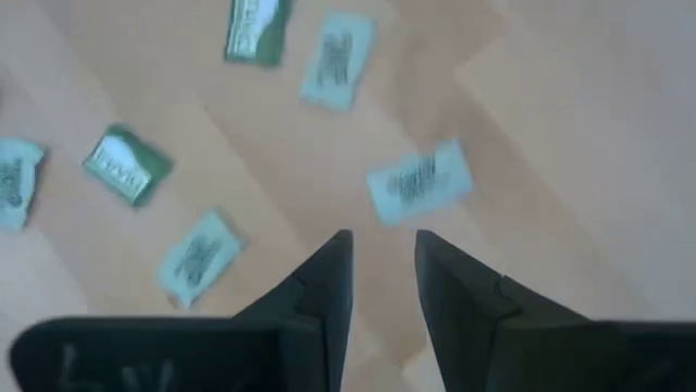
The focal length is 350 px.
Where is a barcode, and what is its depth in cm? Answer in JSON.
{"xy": [411, 184], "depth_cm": 21.7}
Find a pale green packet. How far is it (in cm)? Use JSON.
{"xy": [199, 259], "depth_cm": 22.8}
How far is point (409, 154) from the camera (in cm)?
22.0
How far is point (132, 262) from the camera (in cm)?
23.2
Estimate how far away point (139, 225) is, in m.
0.234
